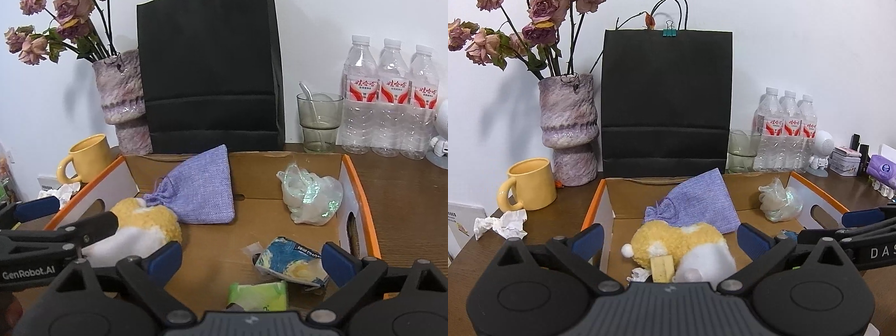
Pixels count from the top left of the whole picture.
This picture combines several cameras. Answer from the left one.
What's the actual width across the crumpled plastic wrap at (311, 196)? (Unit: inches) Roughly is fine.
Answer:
~3 inches
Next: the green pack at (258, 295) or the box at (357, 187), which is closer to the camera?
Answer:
the green pack
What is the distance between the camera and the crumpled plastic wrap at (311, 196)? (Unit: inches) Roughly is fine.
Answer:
~10 inches
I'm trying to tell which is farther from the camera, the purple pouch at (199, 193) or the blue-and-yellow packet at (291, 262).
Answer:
the purple pouch
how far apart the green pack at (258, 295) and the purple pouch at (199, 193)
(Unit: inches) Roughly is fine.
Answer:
~6 inches
